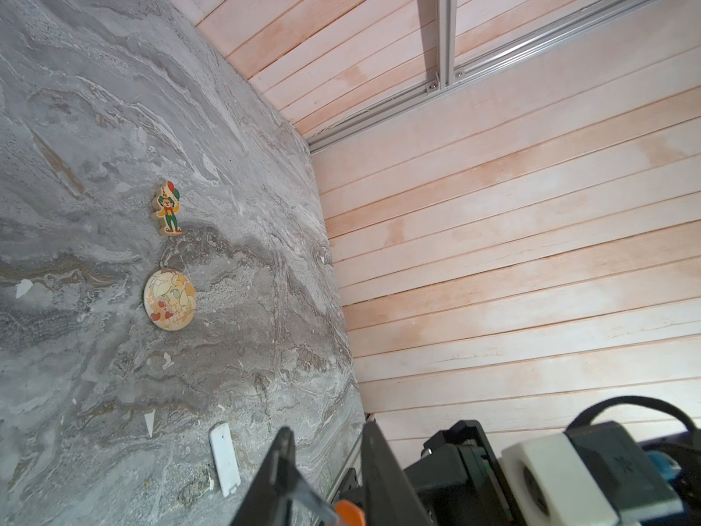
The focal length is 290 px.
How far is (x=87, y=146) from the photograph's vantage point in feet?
0.784

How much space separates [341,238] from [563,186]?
53.3 centimetres

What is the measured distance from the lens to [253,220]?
1.497 feet

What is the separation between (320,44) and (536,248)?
0.624m

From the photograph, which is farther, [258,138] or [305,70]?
[305,70]

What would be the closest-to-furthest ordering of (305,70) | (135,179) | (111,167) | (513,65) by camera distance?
(111,167) → (135,179) → (305,70) → (513,65)

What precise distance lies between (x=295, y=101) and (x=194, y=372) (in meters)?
0.618

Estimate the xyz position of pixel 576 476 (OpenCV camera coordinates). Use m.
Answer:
(0.088, 0.079, 0.121)

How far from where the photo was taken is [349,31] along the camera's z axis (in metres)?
0.578

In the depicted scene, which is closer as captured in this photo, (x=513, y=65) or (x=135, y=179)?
(x=135, y=179)

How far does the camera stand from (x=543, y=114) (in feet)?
2.365

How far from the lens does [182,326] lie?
0.922ft

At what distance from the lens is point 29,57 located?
0.701 feet

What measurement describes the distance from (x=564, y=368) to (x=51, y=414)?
2.800 feet

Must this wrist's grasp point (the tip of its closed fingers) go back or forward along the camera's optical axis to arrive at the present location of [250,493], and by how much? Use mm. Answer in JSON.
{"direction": "back", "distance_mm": 28}

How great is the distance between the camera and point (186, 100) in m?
0.375

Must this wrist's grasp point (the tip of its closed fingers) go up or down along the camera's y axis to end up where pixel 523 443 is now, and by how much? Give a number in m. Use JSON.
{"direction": "down", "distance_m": 0.023}

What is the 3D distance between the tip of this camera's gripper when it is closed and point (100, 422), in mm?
212

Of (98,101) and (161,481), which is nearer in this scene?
(161,481)

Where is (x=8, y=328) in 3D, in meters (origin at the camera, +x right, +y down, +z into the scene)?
(-0.213, 0.038, 0.166)

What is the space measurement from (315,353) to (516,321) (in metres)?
0.487

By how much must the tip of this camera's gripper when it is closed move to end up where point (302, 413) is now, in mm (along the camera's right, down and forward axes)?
(-70, 171, 369)

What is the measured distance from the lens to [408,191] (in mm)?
801

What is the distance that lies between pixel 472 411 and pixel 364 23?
0.825 m

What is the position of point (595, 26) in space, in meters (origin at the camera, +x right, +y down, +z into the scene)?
(0.524, -0.477, 0.699)

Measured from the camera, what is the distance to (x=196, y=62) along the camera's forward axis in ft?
1.364

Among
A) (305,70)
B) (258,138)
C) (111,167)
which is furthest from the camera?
(305,70)
